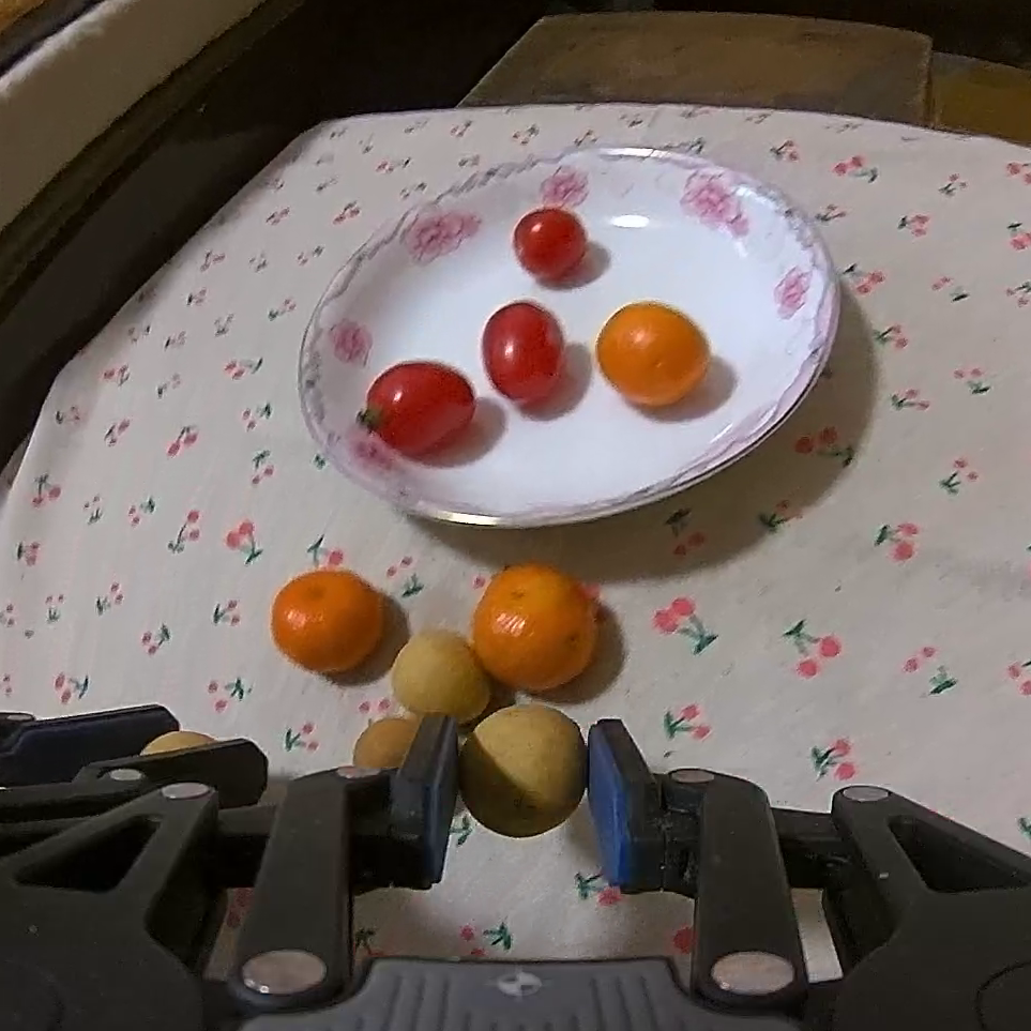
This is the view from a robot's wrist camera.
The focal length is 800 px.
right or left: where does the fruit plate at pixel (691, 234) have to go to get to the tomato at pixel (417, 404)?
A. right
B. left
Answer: B. left
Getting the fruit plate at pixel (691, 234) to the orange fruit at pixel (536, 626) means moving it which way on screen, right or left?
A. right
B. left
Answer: B. left
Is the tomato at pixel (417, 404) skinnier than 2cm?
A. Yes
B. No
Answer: B. No
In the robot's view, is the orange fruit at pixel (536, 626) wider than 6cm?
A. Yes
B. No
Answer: B. No
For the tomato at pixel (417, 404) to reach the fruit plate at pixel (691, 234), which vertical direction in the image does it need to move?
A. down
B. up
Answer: B. up
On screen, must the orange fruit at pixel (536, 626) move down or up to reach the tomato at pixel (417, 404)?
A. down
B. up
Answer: B. up
